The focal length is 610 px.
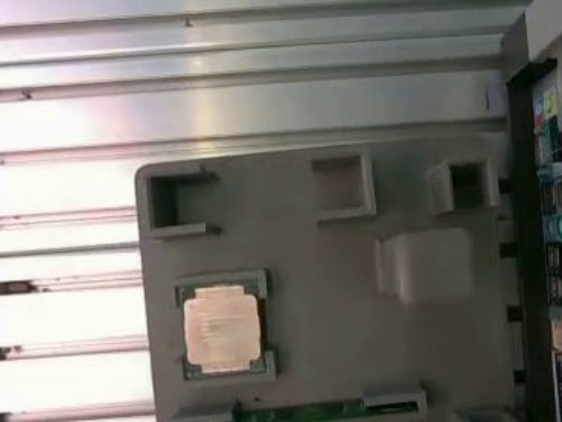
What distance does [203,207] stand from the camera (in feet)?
1.211

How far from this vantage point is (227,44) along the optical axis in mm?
383

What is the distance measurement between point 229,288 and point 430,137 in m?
0.152

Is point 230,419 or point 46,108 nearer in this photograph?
point 230,419

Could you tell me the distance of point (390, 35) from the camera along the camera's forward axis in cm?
37.8

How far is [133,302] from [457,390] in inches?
8.03

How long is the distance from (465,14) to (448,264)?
15.9 cm

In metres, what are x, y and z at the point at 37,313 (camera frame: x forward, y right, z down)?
(0.377, -0.148, 0.062)

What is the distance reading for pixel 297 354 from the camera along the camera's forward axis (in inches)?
14.18

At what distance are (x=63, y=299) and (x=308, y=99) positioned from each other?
19.4 cm

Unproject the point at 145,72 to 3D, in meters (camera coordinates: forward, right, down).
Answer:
(0.384, -0.083, -0.086)

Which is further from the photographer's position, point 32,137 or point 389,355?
point 32,137

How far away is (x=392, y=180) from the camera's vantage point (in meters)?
0.365

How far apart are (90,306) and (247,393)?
109 millimetres

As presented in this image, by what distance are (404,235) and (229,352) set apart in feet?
0.399

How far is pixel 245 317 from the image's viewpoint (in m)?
0.349

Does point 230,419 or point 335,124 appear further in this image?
point 335,124

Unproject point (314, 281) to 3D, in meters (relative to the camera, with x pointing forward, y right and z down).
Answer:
(0.363, 0.021, 0.042)

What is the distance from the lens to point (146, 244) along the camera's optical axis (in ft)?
1.213

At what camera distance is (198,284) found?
35.5cm

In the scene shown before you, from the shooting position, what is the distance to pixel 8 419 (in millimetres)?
376
